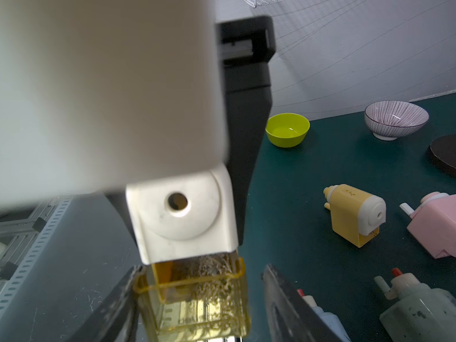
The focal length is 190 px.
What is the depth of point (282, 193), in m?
0.446
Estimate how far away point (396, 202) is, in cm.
37.8
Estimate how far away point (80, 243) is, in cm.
46.0
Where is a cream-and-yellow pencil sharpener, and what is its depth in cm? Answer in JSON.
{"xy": [357, 208], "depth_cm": 29.4}
